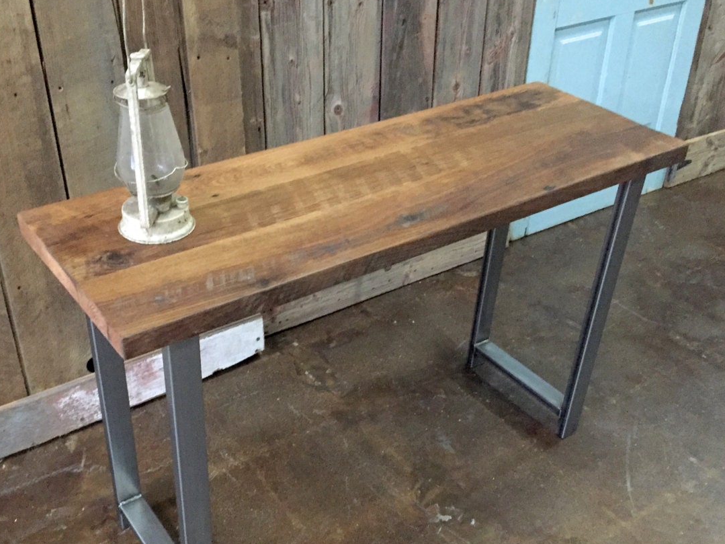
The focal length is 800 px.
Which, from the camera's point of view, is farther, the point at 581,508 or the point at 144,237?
the point at 581,508

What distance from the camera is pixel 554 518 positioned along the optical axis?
1878 millimetres

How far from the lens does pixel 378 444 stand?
6.80 ft

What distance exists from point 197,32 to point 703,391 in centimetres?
168

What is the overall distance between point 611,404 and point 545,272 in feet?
2.35

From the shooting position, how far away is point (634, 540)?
6.00 ft

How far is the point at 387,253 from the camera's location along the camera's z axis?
1354 mm

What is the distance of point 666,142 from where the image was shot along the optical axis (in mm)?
1768

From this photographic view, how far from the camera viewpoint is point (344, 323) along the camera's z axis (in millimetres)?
2532

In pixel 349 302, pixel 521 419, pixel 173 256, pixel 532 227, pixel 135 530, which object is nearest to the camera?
pixel 173 256

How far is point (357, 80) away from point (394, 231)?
1.02 meters

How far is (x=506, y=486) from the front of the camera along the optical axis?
1.96 m

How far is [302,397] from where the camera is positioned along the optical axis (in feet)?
7.29

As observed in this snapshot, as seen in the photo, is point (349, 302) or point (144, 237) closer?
point (144, 237)

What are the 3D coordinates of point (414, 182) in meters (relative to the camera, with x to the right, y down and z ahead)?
(0.10, -0.17, 1.56)

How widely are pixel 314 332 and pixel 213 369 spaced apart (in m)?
0.36

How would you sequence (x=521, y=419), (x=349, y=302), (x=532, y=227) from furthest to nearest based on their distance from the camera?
(x=532, y=227)
(x=349, y=302)
(x=521, y=419)

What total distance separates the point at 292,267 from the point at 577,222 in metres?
2.13

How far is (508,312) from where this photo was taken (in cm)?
263

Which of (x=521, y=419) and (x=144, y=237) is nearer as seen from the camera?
(x=144, y=237)

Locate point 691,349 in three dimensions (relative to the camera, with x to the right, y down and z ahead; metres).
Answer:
(1.00, 0.24, 2.47)

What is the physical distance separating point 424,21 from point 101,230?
52.5 inches

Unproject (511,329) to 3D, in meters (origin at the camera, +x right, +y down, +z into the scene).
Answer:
(0.47, 0.18, 2.55)
